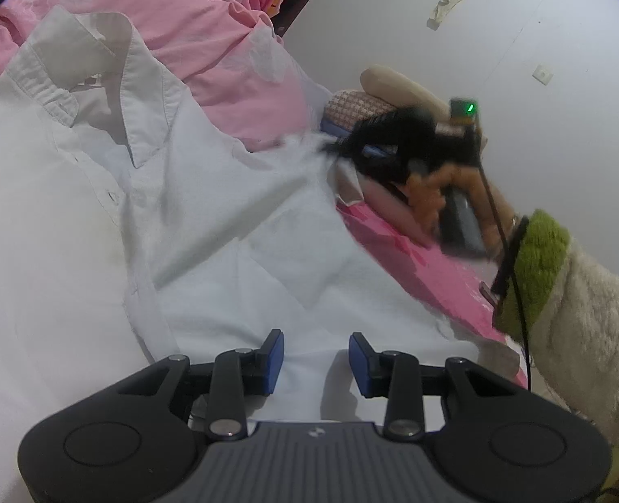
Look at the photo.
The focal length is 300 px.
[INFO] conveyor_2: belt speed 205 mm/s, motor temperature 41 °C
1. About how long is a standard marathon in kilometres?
About 42.2 km
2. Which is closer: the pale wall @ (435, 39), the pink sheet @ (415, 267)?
the pink sheet
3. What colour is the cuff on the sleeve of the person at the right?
Green
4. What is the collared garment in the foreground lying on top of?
It is lying on a pink cloth.
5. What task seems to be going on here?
Someone seems to be handling or folding a shirt with hand-held grippers.
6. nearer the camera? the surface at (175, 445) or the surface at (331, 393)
the surface at (175, 445)
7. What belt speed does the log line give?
205 mm/s
